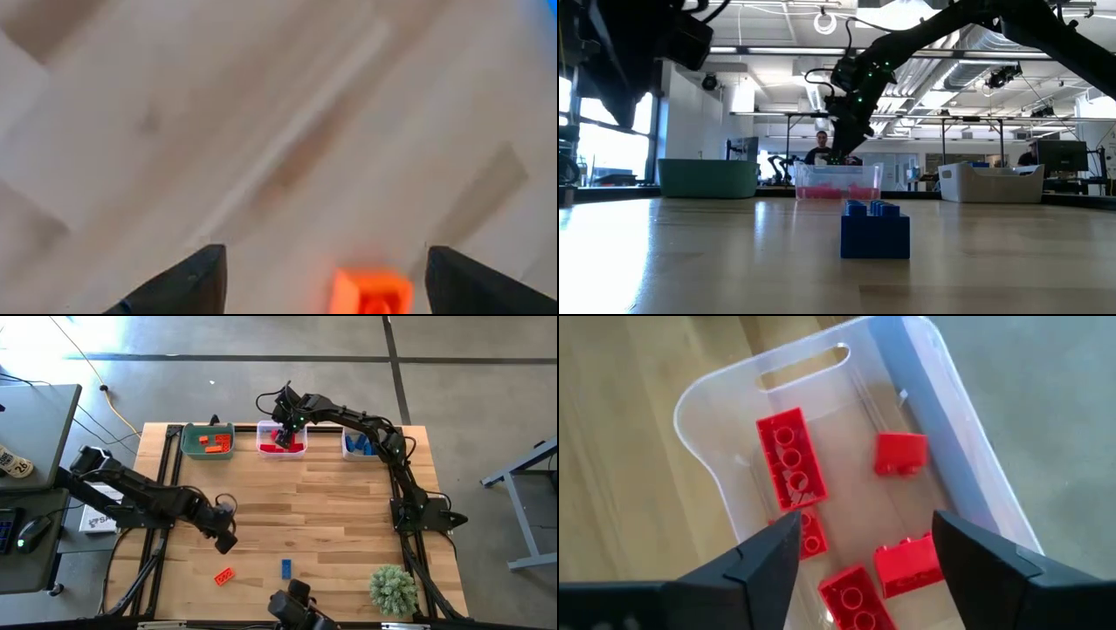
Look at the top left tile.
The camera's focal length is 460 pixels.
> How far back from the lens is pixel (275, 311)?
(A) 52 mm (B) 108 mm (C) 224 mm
C
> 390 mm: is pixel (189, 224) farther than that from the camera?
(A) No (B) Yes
A
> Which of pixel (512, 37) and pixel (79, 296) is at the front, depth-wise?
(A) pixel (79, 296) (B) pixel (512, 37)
A
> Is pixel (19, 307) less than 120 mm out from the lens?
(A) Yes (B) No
B
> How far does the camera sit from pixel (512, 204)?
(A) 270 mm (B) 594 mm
A
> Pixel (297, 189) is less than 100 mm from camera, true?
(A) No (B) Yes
A
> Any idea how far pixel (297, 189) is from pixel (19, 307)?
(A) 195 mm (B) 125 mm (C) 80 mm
B
